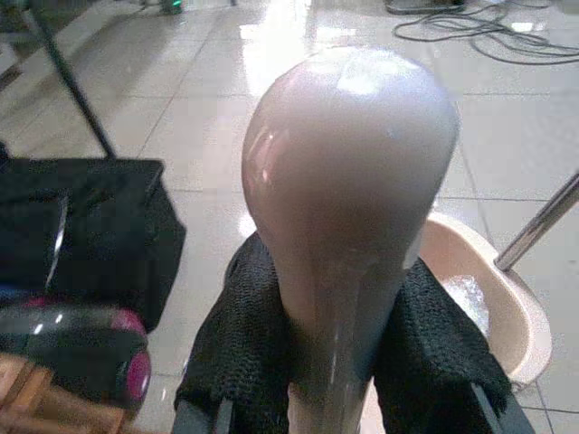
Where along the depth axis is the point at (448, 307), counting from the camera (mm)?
From the lens, the point at (448, 307) is about 64mm away.
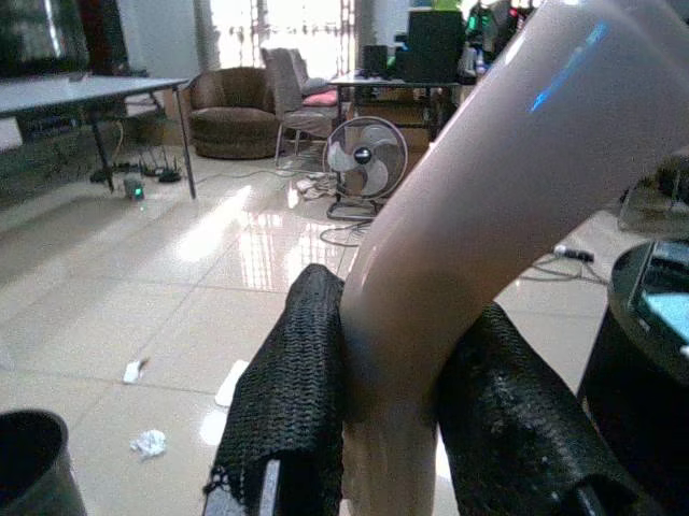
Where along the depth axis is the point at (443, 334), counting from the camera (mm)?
From the lens, the point at (443, 334) is about 66mm away.
